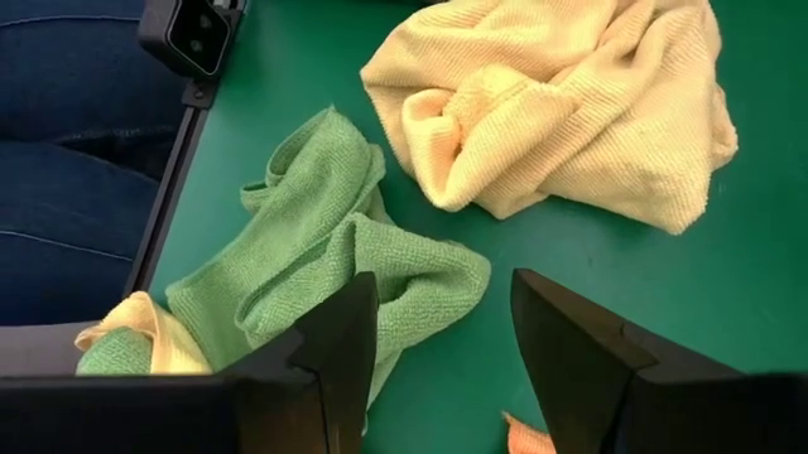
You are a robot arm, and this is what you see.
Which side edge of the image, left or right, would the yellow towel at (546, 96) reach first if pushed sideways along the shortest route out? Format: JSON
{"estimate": "right"}
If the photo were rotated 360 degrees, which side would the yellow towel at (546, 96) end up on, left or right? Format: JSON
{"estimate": "right"}
